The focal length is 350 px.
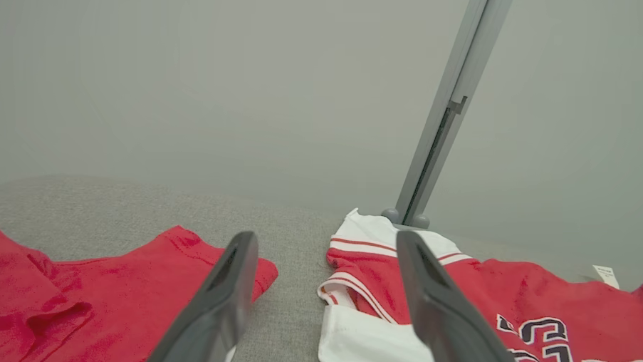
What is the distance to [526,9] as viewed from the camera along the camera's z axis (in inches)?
23.82

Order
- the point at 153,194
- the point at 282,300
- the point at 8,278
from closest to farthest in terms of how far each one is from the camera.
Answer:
the point at 8,278 → the point at 282,300 → the point at 153,194

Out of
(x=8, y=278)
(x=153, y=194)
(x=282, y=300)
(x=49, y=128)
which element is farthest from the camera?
(x=49, y=128)

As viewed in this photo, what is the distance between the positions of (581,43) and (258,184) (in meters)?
0.659

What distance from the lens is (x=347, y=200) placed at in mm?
740

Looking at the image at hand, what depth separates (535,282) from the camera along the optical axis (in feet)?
1.033

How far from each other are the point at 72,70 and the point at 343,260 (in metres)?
0.622

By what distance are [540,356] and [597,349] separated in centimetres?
5.8

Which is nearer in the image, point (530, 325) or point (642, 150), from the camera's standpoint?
point (530, 325)

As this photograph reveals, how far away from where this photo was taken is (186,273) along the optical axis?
237 mm

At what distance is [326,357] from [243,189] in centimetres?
55.2

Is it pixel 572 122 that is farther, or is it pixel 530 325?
pixel 572 122

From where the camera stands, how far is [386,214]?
0.749 m

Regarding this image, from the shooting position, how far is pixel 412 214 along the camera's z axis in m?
0.761

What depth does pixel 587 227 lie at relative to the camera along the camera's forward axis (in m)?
0.764

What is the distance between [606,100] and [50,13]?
100.5 centimetres

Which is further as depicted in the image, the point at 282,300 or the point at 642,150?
the point at 642,150

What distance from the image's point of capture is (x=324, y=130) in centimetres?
68.2

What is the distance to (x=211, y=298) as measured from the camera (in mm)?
77

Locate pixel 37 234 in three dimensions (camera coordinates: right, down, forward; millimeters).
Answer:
(-229, 43, 279)

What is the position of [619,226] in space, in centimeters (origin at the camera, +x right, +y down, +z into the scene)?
(69.5, 10.4, 76.1)

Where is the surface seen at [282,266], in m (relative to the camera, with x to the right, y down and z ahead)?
(-0.033, 0.073, 0.290)

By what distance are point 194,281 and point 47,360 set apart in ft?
0.284
